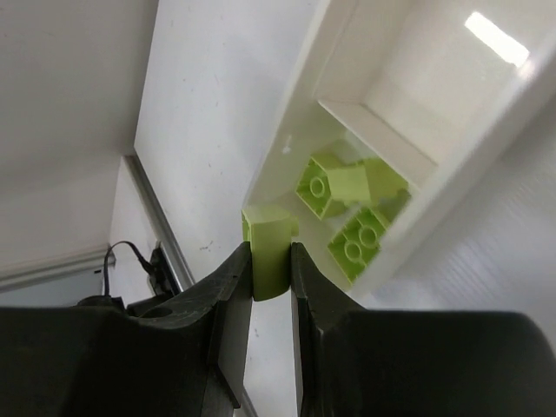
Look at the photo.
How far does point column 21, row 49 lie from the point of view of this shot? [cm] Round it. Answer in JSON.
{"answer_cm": 41}
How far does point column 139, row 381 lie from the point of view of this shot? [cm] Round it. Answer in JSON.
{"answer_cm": 5}
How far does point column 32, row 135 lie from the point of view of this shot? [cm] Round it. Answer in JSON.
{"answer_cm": 50}
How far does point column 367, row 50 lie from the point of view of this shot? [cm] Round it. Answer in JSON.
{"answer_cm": 19}
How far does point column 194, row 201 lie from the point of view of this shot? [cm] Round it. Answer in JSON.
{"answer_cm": 43}
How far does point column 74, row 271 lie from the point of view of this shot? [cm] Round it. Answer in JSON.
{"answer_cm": 76}
